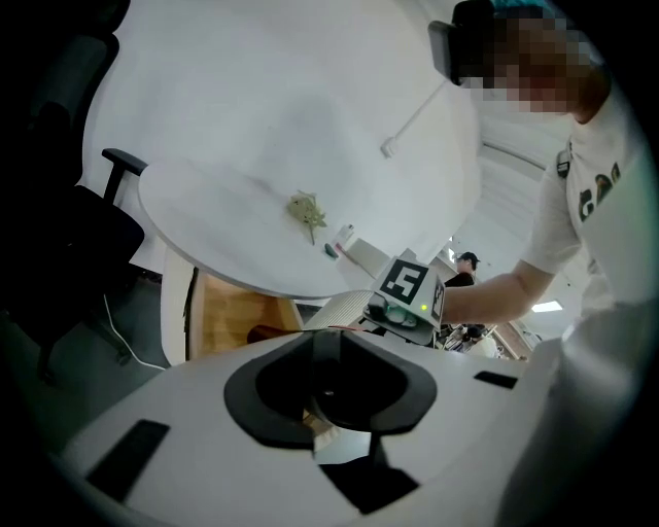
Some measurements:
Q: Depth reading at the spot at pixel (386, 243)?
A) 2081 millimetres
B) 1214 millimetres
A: B
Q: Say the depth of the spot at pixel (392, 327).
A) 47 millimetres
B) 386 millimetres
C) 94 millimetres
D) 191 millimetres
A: D
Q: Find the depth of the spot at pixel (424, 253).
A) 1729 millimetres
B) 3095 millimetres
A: A
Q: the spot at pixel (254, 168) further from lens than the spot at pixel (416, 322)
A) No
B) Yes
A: B
